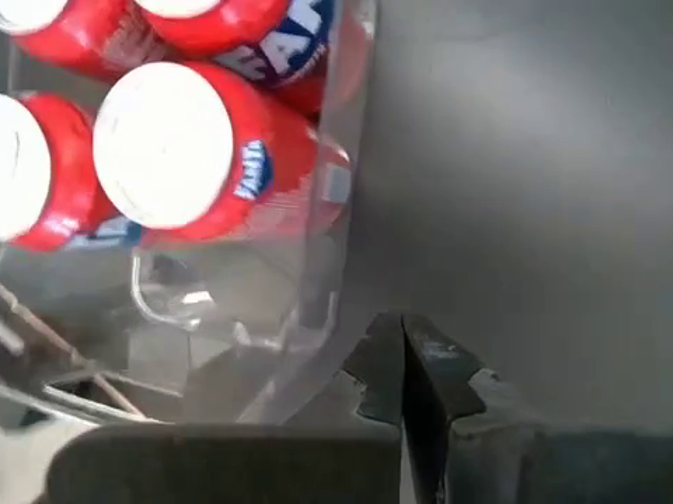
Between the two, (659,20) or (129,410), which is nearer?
(659,20)

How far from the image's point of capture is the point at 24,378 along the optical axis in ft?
1.04

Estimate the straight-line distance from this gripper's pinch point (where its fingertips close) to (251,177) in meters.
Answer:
0.09

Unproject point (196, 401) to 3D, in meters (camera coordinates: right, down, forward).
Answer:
(-0.094, 0.101, 0.308)

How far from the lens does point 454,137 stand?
249 mm

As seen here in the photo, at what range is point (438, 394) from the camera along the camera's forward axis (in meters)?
0.07

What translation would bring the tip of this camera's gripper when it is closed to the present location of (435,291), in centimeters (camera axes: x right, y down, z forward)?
(4.2, 0.3, 14.7)

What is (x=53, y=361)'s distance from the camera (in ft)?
1.12

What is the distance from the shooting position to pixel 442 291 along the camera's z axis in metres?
0.26

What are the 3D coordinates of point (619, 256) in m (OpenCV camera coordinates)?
(0.145, 0.003, 0.226)

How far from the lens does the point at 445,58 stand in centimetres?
24.9

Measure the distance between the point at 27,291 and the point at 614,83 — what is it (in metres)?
0.41

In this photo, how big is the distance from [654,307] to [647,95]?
0.347 feet

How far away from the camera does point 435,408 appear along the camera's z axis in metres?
0.07

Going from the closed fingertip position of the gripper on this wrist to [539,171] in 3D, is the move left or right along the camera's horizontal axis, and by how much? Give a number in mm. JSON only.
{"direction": "right", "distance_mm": 93}

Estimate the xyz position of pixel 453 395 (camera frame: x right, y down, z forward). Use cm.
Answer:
(1.7, 2.1, 6.6)

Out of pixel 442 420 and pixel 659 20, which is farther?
pixel 659 20

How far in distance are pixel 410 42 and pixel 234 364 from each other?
0.22 m

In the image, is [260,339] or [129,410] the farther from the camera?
[129,410]

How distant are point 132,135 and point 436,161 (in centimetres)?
15.6

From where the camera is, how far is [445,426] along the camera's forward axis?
0.208 ft

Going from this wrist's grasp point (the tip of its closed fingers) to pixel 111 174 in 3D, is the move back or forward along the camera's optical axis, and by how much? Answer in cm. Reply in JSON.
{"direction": "forward", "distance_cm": 5.9}

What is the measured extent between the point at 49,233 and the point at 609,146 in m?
0.26

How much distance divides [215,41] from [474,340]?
0.19 metres

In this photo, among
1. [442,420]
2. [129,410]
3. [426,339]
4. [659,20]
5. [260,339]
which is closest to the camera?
[442,420]

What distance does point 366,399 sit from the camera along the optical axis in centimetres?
6.4

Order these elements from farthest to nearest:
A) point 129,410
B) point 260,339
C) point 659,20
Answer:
point 129,410 > point 260,339 > point 659,20
